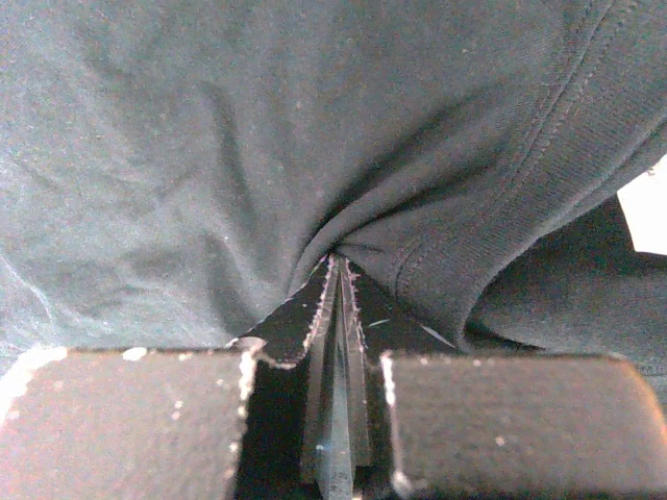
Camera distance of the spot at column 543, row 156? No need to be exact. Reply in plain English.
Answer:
It's about 12 cm away.
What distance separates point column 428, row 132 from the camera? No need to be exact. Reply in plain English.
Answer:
It's about 14 cm away.
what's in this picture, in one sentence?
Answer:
a close-up of a gripper's two jaws pinching a dark grey, stitched piece of fabric that looks like clothing, with a bit of a bright white area at the right edge.
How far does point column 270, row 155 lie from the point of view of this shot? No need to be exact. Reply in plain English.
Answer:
Close to 16 cm.
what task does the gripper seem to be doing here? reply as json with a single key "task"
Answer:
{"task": "gripping or picking up a piece of dark fabric"}
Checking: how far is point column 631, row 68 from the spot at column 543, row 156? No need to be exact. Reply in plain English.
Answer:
My estimate is 3 cm.
